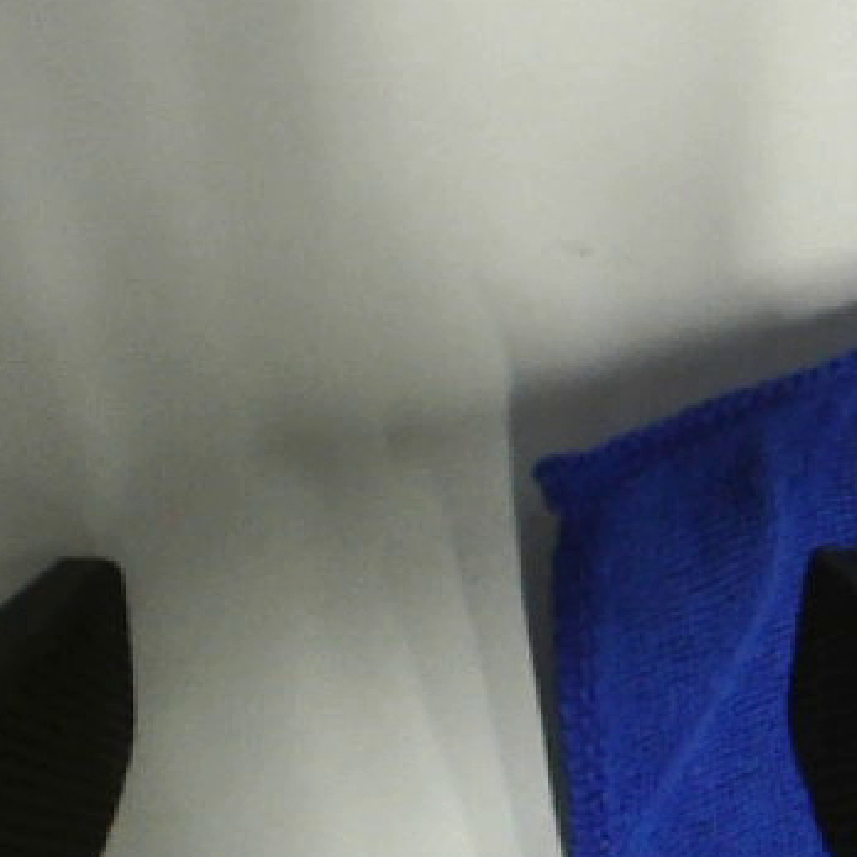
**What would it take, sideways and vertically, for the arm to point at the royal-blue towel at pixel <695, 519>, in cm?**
2.8 centimetres right and 0.1 centimetres up

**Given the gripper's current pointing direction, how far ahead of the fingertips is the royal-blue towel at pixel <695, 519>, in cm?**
Around 2.2 centimetres

